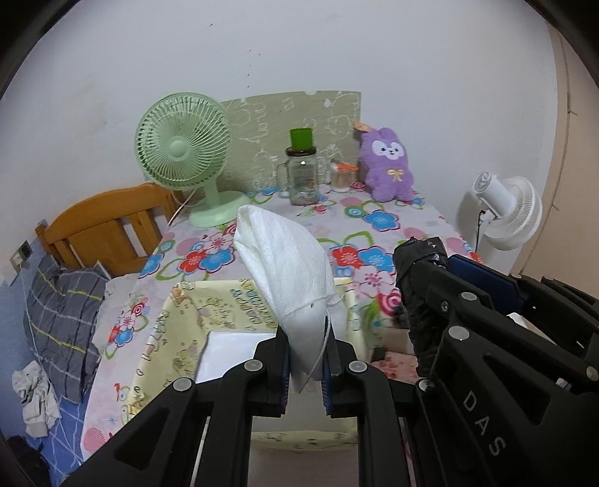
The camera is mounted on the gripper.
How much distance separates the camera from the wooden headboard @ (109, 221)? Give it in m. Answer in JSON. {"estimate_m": 0.621}
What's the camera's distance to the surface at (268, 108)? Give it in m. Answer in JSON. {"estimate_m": 0.515}
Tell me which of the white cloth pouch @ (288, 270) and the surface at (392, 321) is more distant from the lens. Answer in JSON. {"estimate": "surface at (392, 321)"}
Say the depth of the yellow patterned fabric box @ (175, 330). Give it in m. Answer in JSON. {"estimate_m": 0.217}
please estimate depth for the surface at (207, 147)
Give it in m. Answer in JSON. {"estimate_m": 0.380}
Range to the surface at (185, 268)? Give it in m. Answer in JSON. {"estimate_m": 0.411}
